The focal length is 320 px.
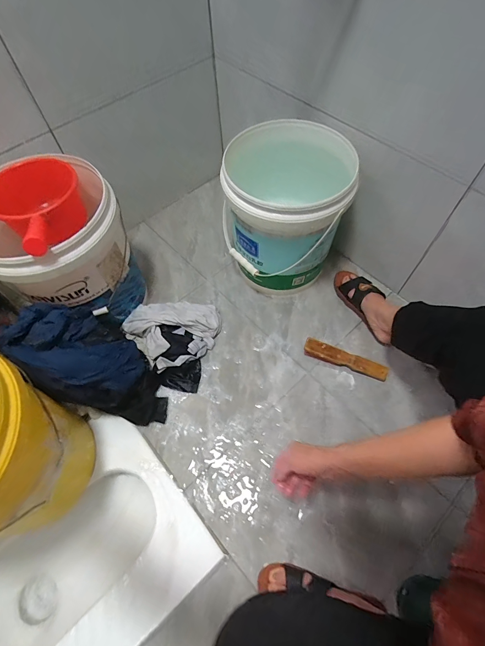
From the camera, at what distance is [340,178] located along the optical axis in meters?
0.79

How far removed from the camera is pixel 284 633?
12.57 inches

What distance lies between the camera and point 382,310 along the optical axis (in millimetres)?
806

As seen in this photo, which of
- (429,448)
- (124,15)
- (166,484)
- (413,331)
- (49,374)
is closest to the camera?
(429,448)

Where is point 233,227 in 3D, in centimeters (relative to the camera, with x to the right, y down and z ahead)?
(-2.3, -23.6, 80.7)

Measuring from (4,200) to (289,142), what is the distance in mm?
620

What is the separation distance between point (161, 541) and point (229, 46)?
1.13m

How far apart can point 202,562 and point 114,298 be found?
60.0cm

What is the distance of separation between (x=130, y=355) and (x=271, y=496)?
0.43 m

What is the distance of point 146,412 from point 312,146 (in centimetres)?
72.8

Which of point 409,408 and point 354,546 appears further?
point 409,408

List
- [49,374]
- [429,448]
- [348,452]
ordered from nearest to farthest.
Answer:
1. [429,448]
2. [348,452]
3. [49,374]

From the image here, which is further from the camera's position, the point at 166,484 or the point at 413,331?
the point at 166,484

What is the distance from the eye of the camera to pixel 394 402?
767mm

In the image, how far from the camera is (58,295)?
67.3cm

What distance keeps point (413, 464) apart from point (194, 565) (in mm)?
489

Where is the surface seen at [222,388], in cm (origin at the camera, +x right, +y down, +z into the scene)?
(-5.0, 16.3, 78.4)

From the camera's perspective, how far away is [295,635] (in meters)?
0.32

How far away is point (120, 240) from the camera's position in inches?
27.70

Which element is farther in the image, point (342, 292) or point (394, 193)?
point (342, 292)

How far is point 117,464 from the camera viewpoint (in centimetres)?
71.4

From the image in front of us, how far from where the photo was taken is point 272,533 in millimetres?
644

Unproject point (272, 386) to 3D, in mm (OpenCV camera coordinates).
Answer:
(74, 160, 796)
